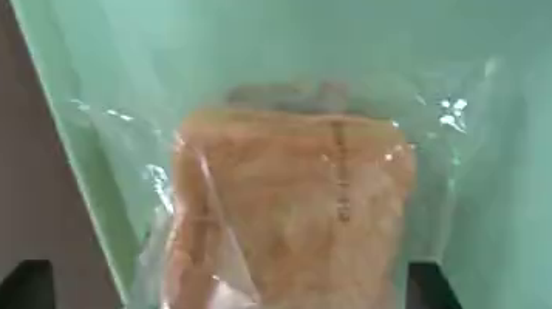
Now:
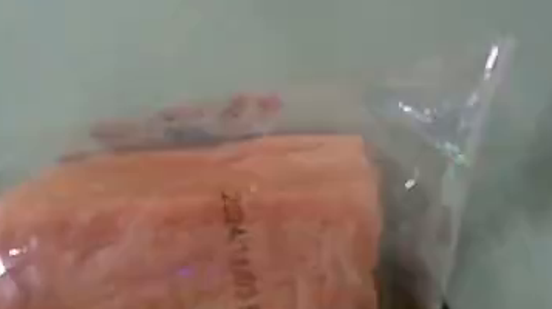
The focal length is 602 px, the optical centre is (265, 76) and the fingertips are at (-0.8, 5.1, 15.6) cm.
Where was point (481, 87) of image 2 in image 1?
[477, 89]
